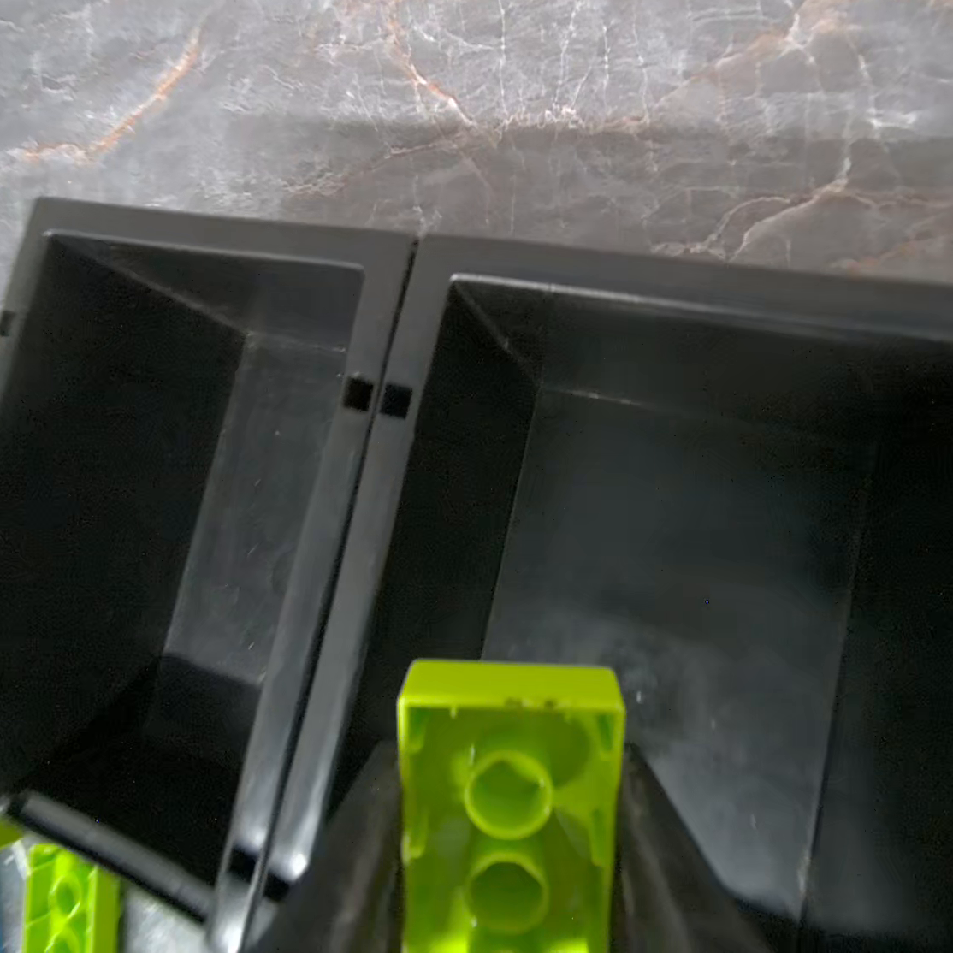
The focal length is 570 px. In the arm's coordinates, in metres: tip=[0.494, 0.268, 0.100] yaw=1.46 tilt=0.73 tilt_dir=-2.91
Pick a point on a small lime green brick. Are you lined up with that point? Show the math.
Small lime green brick: pixel (531, 897)
Going straight down, the gripper lands at: (506, 767)
Offset right in the picture ≈ 0.008 m
Offset up in the picture ≈ -0.010 m
Picture right, in the arm's axes = (cos(yaw), sin(yaw)) = (cos(1.46), sin(1.46)) = (0.111, 0.994)
Picture up, in the arm's axes = (-sin(yaw), cos(yaw)) = (-0.994, 0.111)
Move = offset right × picture right + offset up × picture up = 0.008 × (0.111, 0.994) + (-0.010) × (-0.994, 0.111) = (0.011, 0.007) m
Target = tip + move = (0.494, 0.268) + (0.011, 0.007) = (0.505, 0.275) m
Length of the move = √(0.011² + 0.007²) = 0.013 m
Lined up (within 0.02 m)? 0.013 < 0.02, so yes
